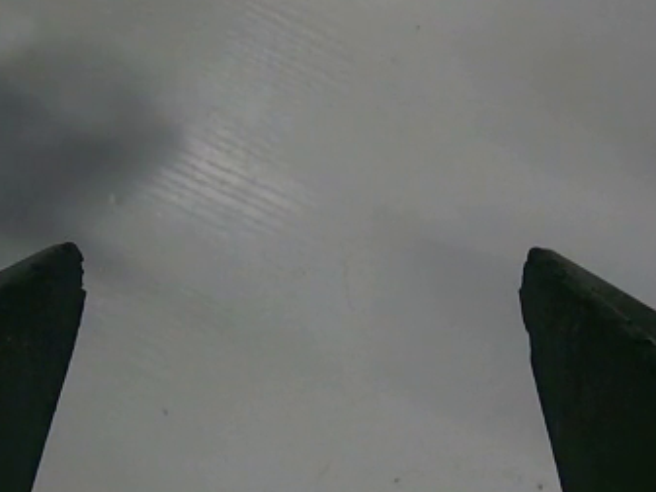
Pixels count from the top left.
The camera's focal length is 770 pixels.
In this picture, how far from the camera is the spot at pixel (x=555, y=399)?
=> About 13.0 cm from the camera.
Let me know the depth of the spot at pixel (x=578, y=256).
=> The spot at pixel (x=578, y=256) sits about 29.1 cm away.
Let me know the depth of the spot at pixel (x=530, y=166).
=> Depth: 28.5 cm.
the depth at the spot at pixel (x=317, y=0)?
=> Depth: 28.6 cm.
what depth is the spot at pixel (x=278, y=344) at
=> Estimated at 33.0 cm.
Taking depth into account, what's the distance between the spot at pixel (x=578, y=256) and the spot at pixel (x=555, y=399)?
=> I get 17.2 cm.
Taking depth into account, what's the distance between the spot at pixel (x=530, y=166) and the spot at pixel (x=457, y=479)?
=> Around 13.4 cm.
